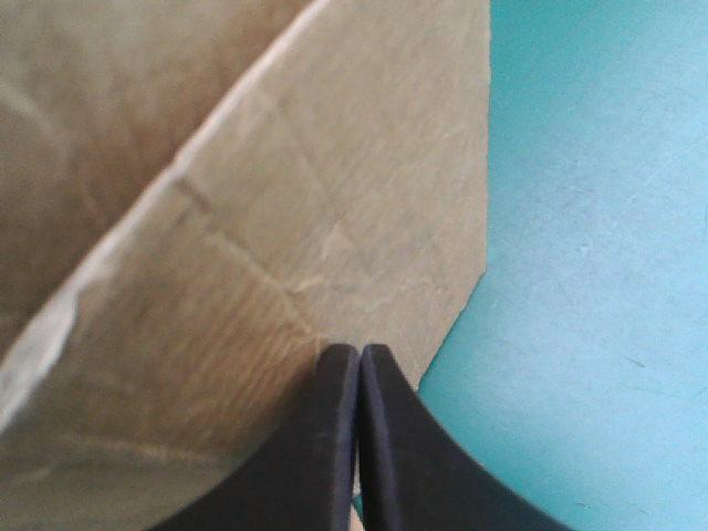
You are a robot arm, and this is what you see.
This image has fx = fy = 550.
**Question:** distance camera the surface at (x=685, y=281)
(Unit: m)
**Answer:** roughly 0.211m

**Question:** distance camera the surface at (x=378, y=58)
(Unit: m)
**Answer:** roughly 0.088m

**Question:** distance camera the surface at (x=391, y=62)
(Unit: m)
**Answer:** roughly 0.091m

**Question:** distance camera the surface at (x=410, y=441)
(Unit: m)
**Answer:** roughly 0.081m

